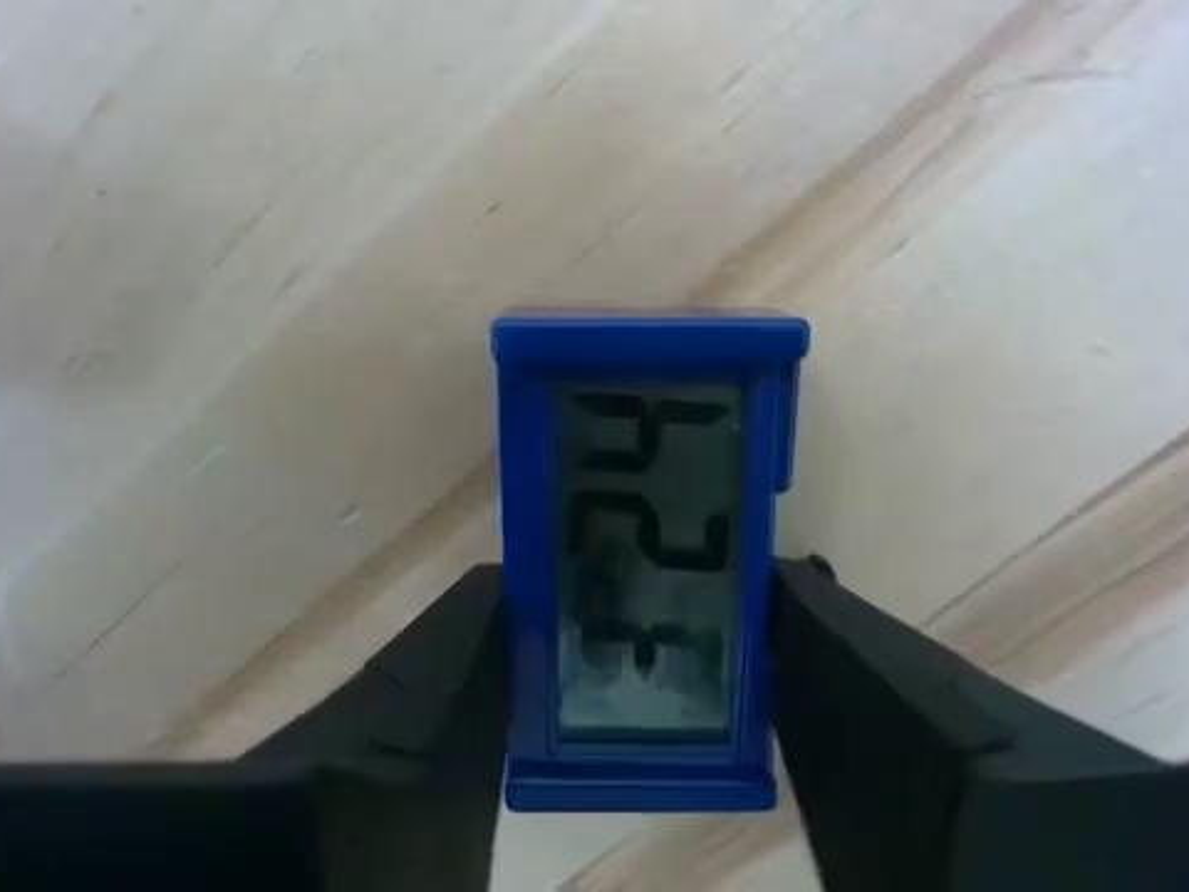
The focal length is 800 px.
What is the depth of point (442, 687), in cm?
7.0
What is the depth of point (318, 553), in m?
0.11
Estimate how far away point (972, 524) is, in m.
0.10
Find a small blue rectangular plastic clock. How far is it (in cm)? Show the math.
Pixel: (647, 400)
Endpoints: (504, 562), (771, 562)
Size in pixels = 771 - 504 = 267 px
Real size ≈ 3.1 cm
Depth = focal length · real size / size in pixels = 800 · 3.1 / 267 = 9.3 cm
